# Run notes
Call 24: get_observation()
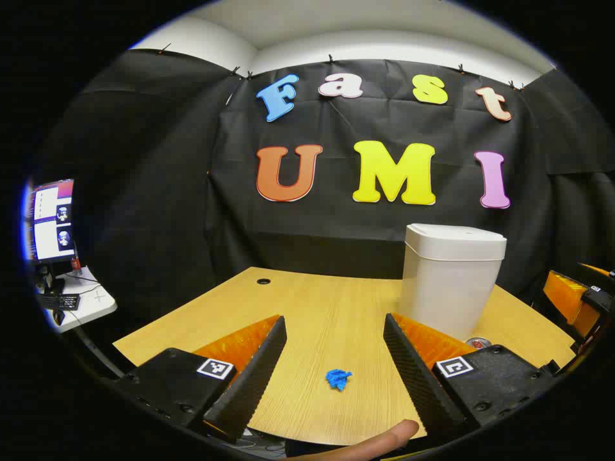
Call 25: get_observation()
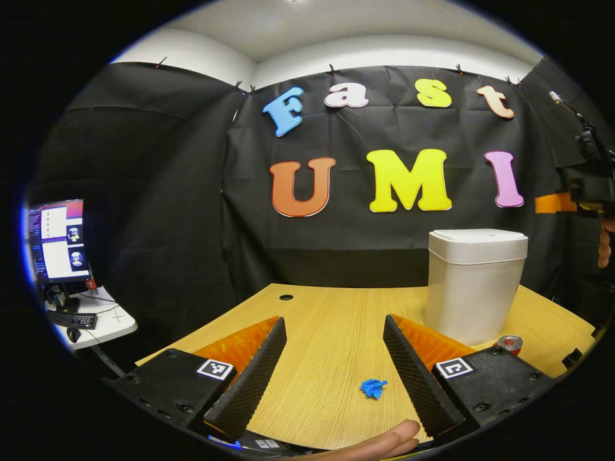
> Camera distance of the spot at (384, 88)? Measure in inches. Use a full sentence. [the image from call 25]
Relative to the camera, the spot at (384, 88) sits at a depth of 28.5 in.
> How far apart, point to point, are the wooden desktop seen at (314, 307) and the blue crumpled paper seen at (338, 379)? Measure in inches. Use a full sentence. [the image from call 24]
The straight-line distance between the wooden desktop seen at (314, 307) and the blue crumpled paper seen at (338, 379) is 10.9 in.
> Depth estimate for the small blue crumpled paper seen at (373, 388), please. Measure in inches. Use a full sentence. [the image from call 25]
The distance from the camera to the small blue crumpled paper seen at (373, 388) comes out to 8.6 in.
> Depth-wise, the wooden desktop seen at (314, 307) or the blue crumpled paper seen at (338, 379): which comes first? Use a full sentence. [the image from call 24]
Weighing the wooden desktop seen at (314, 307) against the blue crumpled paper seen at (338, 379) for camera distance, the nearer is the blue crumpled paper.
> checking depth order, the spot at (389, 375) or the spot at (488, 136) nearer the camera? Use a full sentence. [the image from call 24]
Between the spot at (389, 375) and the spot at (488, 136), the one more in the foreground is the spot at (389, 375).
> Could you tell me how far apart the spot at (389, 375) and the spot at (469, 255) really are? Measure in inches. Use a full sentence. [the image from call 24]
The spot at (389, 375) and the spot at (469, 255) are 10.9 in apart.
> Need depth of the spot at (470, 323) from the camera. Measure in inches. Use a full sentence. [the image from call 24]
Looking through the camera, the spot at (470, 323) is about 10.4 in away.
